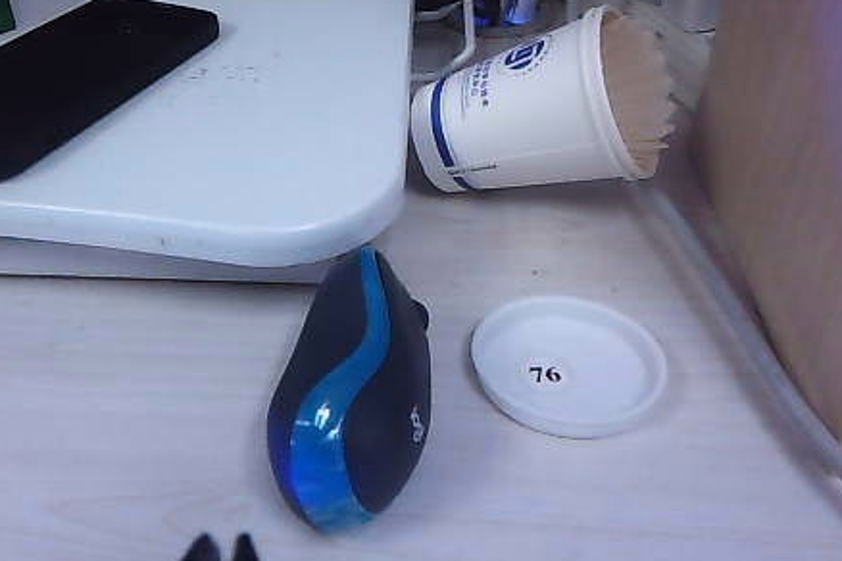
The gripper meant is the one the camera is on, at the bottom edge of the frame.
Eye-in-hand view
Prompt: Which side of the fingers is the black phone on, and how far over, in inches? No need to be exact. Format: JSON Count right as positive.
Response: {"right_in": -5}

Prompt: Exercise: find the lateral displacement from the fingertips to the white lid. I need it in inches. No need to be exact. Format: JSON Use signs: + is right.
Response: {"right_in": 4}

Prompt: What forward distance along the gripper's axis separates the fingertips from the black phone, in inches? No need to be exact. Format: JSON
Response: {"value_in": 12}

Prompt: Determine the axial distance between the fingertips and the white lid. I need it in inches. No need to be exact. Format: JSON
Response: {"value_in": 7}

